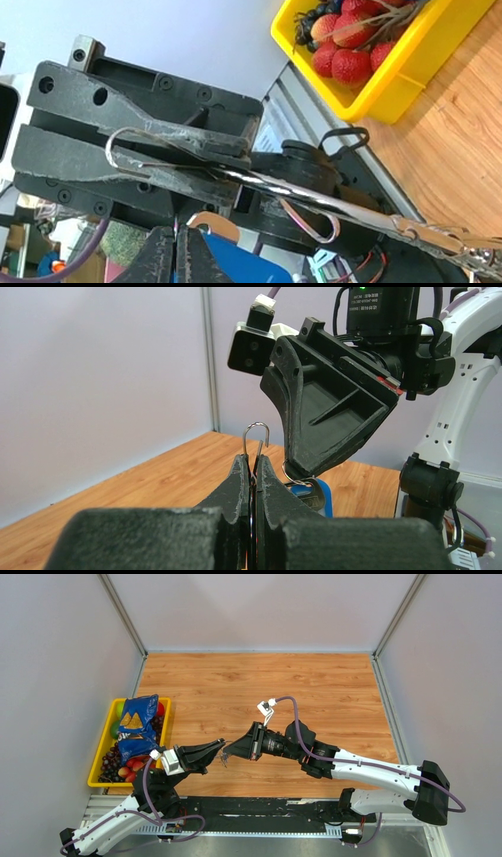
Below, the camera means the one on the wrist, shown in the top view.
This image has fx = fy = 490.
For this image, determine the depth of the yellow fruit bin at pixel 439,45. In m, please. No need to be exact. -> 0.47m.
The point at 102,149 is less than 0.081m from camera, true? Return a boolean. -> False
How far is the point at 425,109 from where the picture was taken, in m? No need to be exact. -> 0.49m.
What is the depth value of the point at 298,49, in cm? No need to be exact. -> 61cm.
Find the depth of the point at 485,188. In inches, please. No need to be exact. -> 16in.
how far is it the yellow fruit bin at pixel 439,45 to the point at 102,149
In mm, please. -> 371mm.
